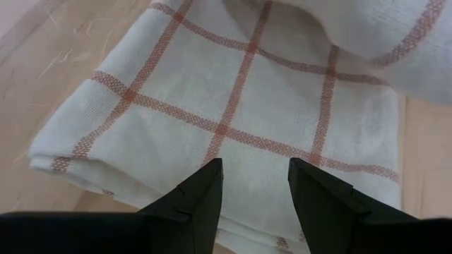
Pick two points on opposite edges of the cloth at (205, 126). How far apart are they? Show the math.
Physical size ≈ 21.5 cm
Endpoints: (44, 126), (397, 126)
Size in pixels = 397 − 44 = 353 px
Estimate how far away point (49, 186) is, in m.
0.125
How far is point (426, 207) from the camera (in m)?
0.144
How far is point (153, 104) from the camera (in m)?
0.144
